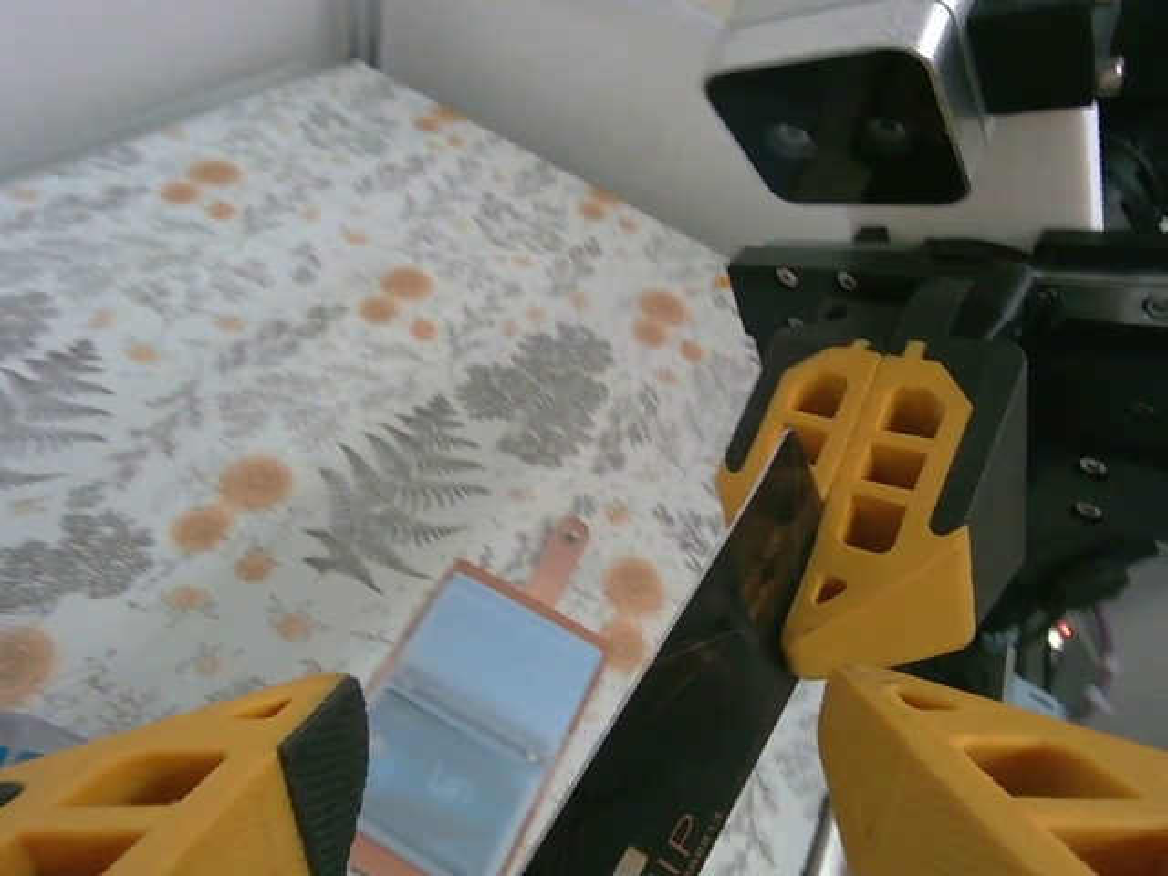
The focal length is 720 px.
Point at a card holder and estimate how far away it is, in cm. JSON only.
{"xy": [477, 701], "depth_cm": 36.6}
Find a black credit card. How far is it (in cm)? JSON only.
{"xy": [730, 667], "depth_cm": 12.5}
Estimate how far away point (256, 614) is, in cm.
38.1
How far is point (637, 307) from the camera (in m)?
0.627
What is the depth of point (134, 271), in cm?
51.5
